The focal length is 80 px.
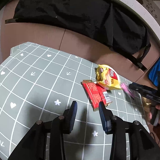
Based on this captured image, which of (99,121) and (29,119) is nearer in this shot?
(29,119)

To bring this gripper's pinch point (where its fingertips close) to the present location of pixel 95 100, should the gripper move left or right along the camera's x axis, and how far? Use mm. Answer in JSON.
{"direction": "right", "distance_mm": 25}

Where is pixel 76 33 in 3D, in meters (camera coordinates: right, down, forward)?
(-0.017, -0.174, 0.244)

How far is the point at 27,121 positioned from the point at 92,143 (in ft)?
0.443

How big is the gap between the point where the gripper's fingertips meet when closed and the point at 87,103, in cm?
5.4

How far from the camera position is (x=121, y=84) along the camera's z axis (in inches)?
11.55

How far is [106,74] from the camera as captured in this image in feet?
0.752

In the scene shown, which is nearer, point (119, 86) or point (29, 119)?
point (29, 119)

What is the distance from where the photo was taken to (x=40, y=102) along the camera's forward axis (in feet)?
0.449

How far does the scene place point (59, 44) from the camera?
280mm

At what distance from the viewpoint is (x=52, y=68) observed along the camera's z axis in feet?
0.698

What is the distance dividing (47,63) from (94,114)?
0.197 metres

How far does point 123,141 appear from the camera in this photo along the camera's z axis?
0.037m

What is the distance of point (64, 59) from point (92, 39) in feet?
0.420

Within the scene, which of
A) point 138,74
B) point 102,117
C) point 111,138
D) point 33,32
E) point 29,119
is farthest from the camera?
point 138,74

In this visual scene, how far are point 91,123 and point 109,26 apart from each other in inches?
10.60

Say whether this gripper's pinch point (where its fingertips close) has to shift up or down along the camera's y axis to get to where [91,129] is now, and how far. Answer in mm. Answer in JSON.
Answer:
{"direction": "down", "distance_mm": 66}

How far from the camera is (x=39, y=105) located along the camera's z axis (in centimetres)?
13.4

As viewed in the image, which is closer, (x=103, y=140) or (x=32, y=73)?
(x=103, y=140)

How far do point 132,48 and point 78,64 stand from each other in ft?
0.750

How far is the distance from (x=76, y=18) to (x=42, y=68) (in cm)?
19.3

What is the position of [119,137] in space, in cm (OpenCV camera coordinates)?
(3.2, 4.7, 4.3)

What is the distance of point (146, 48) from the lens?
0.654 ft

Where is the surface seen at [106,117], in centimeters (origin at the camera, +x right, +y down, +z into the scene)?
(2.9, 4.3, 7.5)

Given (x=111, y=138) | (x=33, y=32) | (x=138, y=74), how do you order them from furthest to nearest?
(x=138, y=74), (x=33, y=32), (x=111, y=138)

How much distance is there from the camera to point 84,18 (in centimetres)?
18.6

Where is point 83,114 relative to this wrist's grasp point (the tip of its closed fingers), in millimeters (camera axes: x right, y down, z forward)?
(-7, 35, 27)
